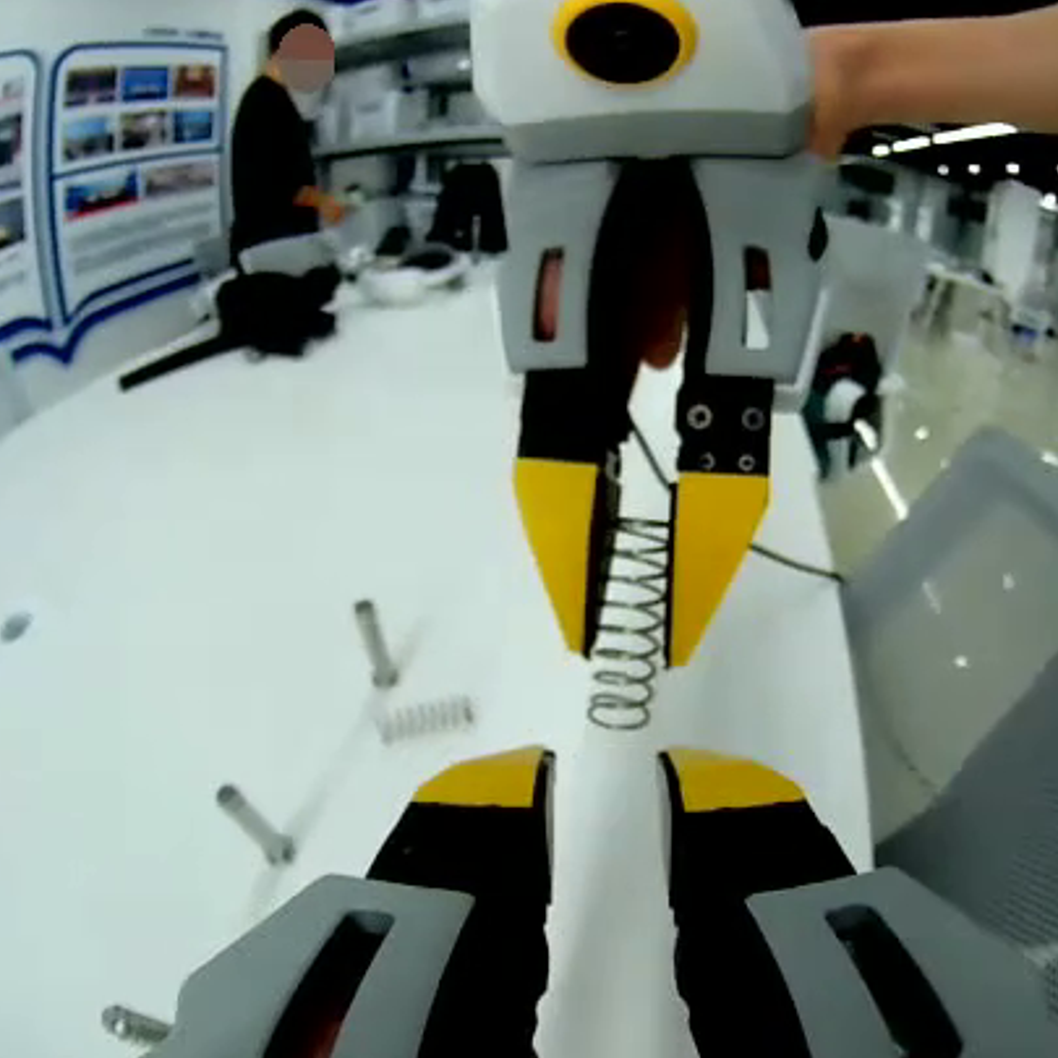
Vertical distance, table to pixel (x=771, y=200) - 24.7 cm
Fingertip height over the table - 13.6 cm
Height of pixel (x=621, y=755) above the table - 0.0 cm
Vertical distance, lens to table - 24.7 cm
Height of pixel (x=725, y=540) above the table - 17.6 cm
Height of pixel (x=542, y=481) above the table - 18.1 cm
